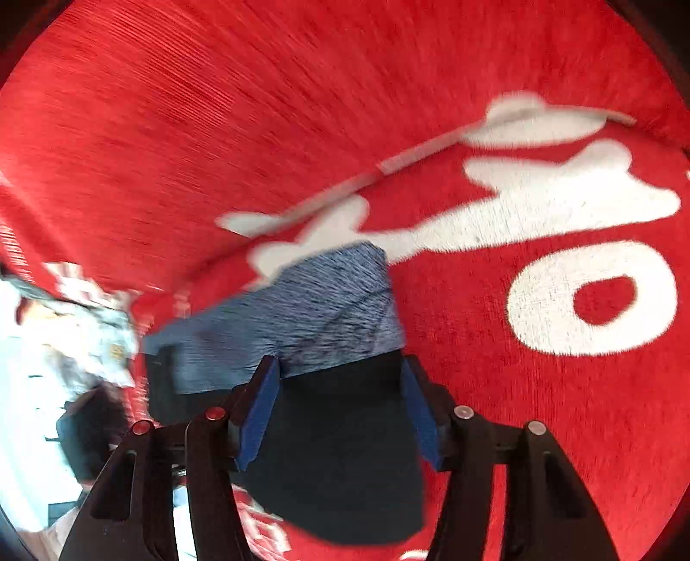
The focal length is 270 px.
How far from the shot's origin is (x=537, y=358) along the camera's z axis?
4.68 inches

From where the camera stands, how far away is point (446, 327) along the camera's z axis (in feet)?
0.513

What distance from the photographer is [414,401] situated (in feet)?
0.317

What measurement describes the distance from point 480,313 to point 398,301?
0.056 m

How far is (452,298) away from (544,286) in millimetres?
61

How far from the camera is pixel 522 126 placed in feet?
0.421

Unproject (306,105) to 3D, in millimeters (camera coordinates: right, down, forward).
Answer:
(-16, -96, 112)

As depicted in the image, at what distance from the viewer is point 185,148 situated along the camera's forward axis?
0.415ft

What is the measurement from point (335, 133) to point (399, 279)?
10.5cm

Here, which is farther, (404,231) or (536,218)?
(404,231)

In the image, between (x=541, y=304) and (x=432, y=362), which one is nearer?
(x=541, y=304)

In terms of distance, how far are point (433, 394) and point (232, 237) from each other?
24.8 centimetres

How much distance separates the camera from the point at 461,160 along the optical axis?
15.8cm

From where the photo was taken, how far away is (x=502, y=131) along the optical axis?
13.9 cm

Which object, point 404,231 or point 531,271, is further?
point 404,231

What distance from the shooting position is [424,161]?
0.571 feet

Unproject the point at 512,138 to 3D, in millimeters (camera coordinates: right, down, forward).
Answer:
(124, -109, 135)
